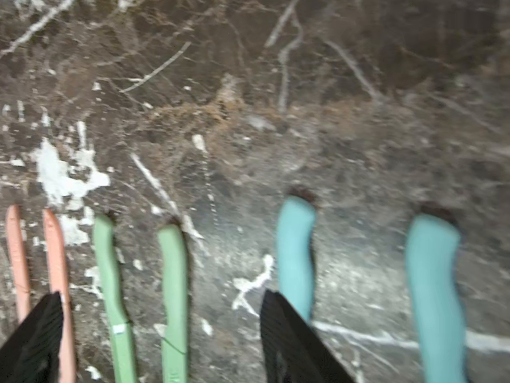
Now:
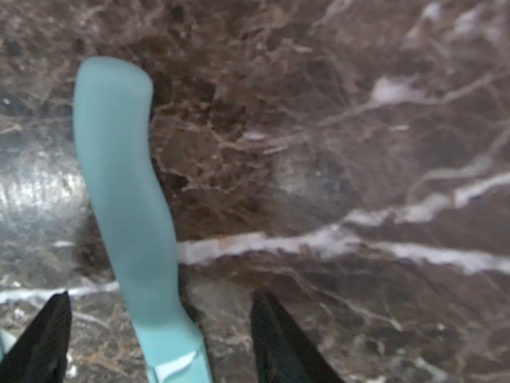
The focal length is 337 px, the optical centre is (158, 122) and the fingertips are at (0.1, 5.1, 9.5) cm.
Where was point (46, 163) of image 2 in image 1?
[376, 258]
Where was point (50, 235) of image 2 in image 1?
[368, 299]
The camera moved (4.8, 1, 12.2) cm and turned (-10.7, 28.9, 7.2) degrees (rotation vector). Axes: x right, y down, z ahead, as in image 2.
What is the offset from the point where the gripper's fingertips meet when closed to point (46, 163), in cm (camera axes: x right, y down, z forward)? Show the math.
Match in image 1: (376, 258)
Lens distortion: small
With the camera's turn undone = (376, 258) rotated by (10.7, -28.9, -7.2) degrees = (185, 160)
Parallax in x = 185 - 46 = 139 px
Pixels from centre = 185 - 158 = 27 px
Depth = (focal length * move right - pixels from centre * move ahead) / parallax = (337 * 4.8 - 27 * 12.2) / 139 = (1617.6 - 329.4) / 139 = 1288.2 / 139 = 9.3 cm
Right of the camera = (x - centre x) * depth / focal length = (46 - 158) * 9.3 / 337 = -3.1 cm
Down from the camera = (y - centre y) * depth / focal length = (163 - 122) * 9.3 / 337 = 1.1 cm
Offset = (right, down, depth) - fingertips = (-3.1, 1.1, 9.3) - (0.1, 5.1, 9.5) = (-3.2, -4.0, -0.2) cm
If I closed now, would that point be between the fingertips? no
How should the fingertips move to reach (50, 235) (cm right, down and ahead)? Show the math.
Match in image 1: (368, 299)
Lens distortion: small
With the camera's turn undone = (368, 299) rotated by (10.7, -28.9, -7.2) degrees = (182, 192)
Parallax in x = 182 - 50 = 132 px
Pixels from centre = 182 - 158 = 24 px
Depth = (focal length * move right - pixels from centre * move ahead) / parallax = (337 * 4.8 - 24 * 12.2) / 132 = (1617.6 - 292.8) / 132 = 1324.8 / 132 = 10.0 cm
Right of the camera ~ -3.3 cm
Down from the camera ~ 3.2 cm
Offset = (right, down, depth) - fingertips = (-3.3, 3.2, 10.0) - (0.1, 5.1, 9.5) = (-3.4, -1.9, 0.5) cm
If I closed now, would that point be between the fingertips? maybe
